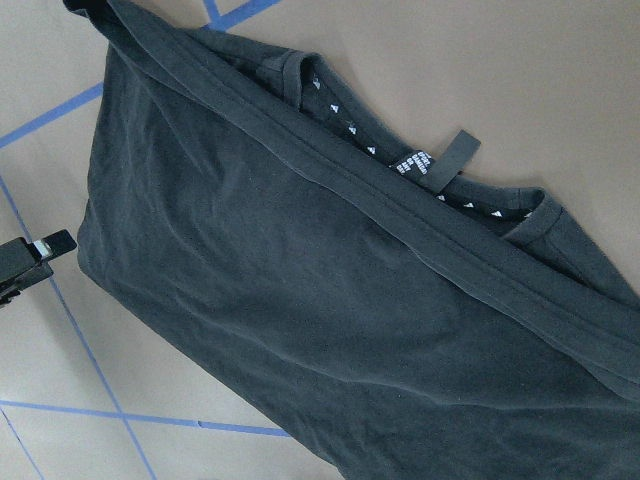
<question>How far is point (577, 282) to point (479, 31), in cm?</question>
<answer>17.0 cm</answer>
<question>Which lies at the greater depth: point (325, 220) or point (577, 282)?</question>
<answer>Point (325, 220) lies farther out.</answer>
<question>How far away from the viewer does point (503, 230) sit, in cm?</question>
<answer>It's 31.2 cm away.</answer>
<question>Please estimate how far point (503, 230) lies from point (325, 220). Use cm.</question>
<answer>The distance is about 13.1 cm.</answer>
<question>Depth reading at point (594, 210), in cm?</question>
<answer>Depth: 28.2 cm.</answer>
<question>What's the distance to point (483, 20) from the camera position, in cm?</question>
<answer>27.0 cm.</answer>
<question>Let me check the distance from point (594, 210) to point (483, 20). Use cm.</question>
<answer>13.3 cm or so.</answer>
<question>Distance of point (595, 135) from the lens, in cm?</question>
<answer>I'd estimate 26.7 cm.</answer>
